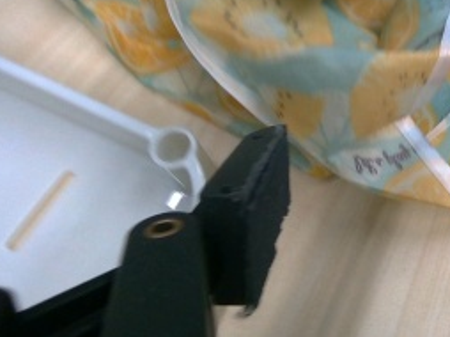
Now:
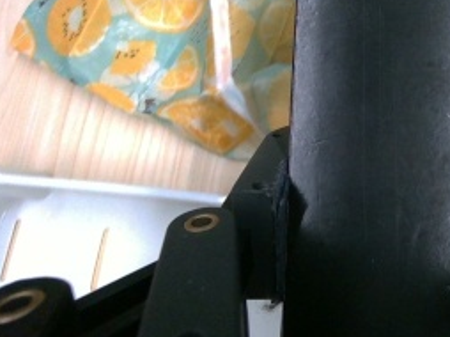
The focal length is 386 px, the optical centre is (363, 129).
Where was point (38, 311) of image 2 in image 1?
on the gripper
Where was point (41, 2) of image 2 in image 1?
out of view
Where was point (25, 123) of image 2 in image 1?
out of view
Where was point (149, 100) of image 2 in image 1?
out of view
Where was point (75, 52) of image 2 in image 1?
out of view
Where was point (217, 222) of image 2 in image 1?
on the gripper
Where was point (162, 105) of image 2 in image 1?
out of view
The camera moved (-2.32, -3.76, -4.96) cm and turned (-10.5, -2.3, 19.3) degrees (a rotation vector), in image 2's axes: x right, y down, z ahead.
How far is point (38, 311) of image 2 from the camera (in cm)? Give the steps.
Match in image 1: it moves with the camera, so can't triangulate
Estimated depth ≈ 5.1 cm
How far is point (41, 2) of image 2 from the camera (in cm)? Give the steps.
Match in image 1: out of view, so can't triangulate
Estimated depth ≈ 24.6 cm
